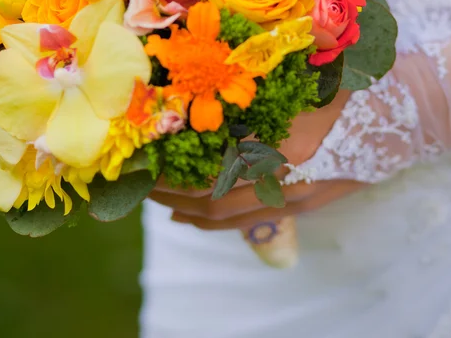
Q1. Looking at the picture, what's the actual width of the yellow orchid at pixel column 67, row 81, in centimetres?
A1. 7.6 cm

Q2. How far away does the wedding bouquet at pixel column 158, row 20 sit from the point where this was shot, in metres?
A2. 0.542 m

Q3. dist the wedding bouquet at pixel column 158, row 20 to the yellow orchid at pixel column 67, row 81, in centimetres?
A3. 5.4 cm

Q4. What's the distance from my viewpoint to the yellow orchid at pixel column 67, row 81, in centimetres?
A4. 54.0 cm

